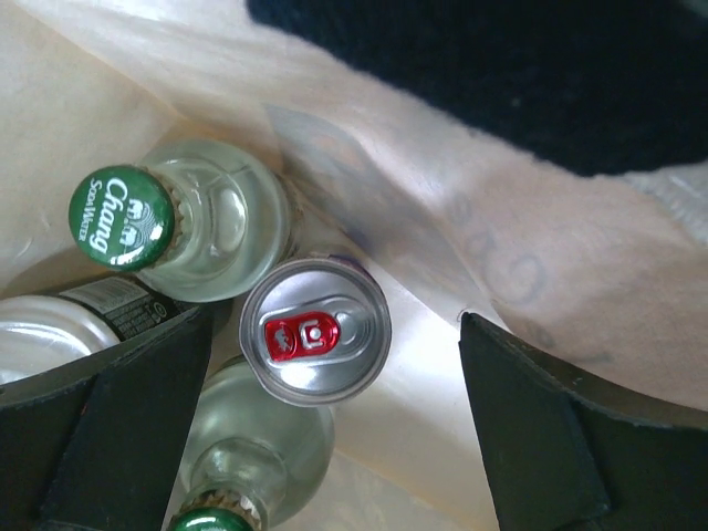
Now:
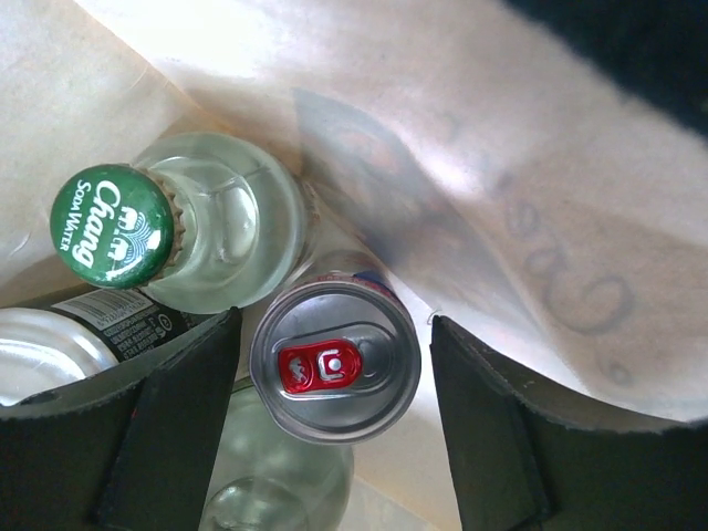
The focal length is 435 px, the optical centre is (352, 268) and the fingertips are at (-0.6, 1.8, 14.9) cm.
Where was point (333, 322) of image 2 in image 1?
[313, 296]
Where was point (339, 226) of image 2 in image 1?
[321, 219]
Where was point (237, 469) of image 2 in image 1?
[224, 431]
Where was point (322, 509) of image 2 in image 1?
[303, 468]
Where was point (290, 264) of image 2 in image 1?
[277, 252]
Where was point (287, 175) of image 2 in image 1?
[270, 174]
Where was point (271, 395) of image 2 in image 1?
[259, 363]
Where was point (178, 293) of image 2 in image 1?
[172, 282]
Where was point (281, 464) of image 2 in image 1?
[266, 425]
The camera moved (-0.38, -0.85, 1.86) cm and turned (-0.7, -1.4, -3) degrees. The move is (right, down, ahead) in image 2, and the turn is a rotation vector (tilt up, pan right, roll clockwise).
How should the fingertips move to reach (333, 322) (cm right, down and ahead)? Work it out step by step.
Match in image 1: (313, 296)
Lens distortion: small
With the camera's turn undone = (313, 296) rotated by (0.7, 1.4, 3) degrees = (322, 289)
Disparity in y = 289 - 322 = -33 px
Pixels from centre = 289 - 268 = 21 px
Depth = (focal length · move down - pixels from centre · move ahead) / disparity = (435 · (-0.85) - 21 · 1.86) / (-33) = (-369.75 - 39.06) / (-33) = -408.81 / (-33) = 12.4 cm
Right of the camera = (x - centre x) · depth / focal length = (333 - 352) · 12.4 / 435 = -0.5 cm
Down from the camera = (y - centre y) · depth / focal length = (322 - 268) · 12.4 / 435 = 1.5 cm
Offset = (right, down, depth) - fingertips = (-0.5, 1.5, 12.4) - (-0.6, 1.8, 14.9) = (0.1, -0.3, -2.5) cm
Between the fingers? no
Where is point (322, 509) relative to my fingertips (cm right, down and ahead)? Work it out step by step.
Match in image 1: (303, 468)
Lens distortion: small
With the camera's turn undone = (303, 468) rotated by (0.7, 1.4, 3) degrees = (304, 459)
Disparity in y = 459 - 509 = -50 px
Pixels from centre = 459 - 268 = 191 px
Depth = (focal length · move down - pixels from centre · move ahead) / disparity = (435 · (-0.85) - 191 · 1.86) / (-50) = (-369.75 - 355.26) / (-50) = -725.01 / (-50) = 14.5 cm
Right of the camera = (x - centre x) · depth / focal length = (322 - 352) · 14.5 / 435 = -1.0 cm
Down from the camera = (y - centre y) · depth / focal length = (509 - 268) · 14.5 / 435 = 8.0 cm
Offset = (right, down, depth) - fingertips = (-1.0, 8.0, 14.5) - (-0.6, 1.8, 14.9) = (-0.4, 6.2, -0.4) cm
Between the fingers? no
